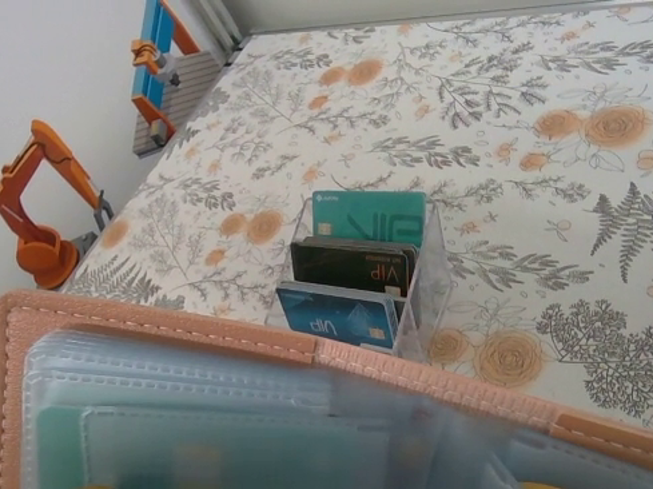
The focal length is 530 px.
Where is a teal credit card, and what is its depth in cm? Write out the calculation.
Location: (389, 217)
Endpoints: (365, 239), (370, 191)
Size in pixels = sqrt((370 - 365)**2 + (239 - 191)**2) = 48 px
Physical size ~ 3.2 cm
Distance from the camera = focal length * physical size / size in pixels = 530 * 3.2 / 48 = 35.3 cm
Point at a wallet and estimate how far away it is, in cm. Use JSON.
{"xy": [321, 488], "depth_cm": 9.2}
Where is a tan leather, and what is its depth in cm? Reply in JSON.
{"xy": [27, 314], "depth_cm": 9.1}
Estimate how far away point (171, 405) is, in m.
0.089
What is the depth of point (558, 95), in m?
0.412
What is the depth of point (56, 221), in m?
0.661
